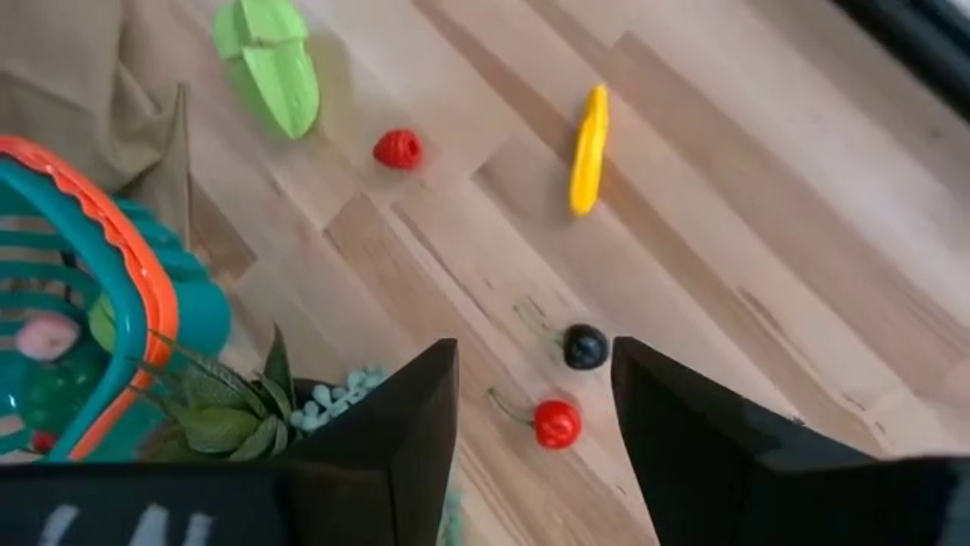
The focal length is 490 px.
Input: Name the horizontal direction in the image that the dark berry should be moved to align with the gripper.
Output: Left.
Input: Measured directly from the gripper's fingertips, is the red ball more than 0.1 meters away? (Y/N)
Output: Y.
